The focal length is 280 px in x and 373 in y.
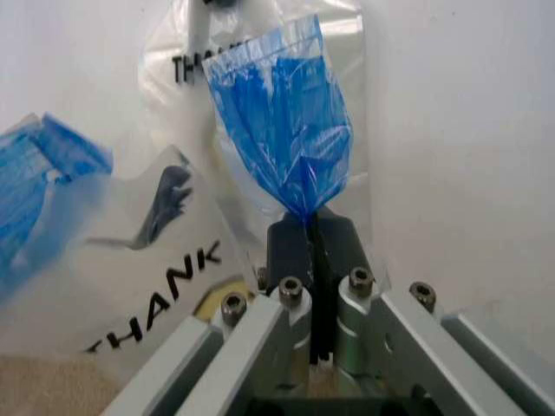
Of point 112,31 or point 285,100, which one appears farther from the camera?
point 112,31

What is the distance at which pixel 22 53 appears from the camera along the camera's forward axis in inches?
17.50

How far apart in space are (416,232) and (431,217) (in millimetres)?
26

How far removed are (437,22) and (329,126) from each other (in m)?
0.269

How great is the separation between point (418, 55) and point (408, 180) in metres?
0.120

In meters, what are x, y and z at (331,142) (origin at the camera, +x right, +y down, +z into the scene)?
(0.025, -0.021, 0.120)

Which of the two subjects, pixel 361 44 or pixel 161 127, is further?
pixel 161 127

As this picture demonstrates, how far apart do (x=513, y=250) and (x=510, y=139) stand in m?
0.126

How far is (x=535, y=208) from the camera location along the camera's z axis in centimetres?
35.5

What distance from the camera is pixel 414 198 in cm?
38.7

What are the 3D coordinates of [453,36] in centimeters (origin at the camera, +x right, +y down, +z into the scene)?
(19.7, -14.1, 30.3)

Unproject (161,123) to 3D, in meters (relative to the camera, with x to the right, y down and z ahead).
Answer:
(-0.161, -0.092, 0.404)

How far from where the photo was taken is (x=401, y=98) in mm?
341

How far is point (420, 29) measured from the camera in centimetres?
30.8

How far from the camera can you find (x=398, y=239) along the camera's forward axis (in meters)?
0.418

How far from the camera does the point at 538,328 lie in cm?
42.4

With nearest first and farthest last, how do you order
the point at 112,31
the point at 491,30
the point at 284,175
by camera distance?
the point at 284,175
the point at 491,30
the point at 112,31

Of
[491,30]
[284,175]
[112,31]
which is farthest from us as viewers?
[112,31]

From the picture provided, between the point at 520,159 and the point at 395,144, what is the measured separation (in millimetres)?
146

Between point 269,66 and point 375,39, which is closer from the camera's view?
point 269,66

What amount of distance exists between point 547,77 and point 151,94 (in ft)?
1.558

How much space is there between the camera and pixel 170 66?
0.368 meters

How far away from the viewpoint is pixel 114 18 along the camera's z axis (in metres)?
0.386
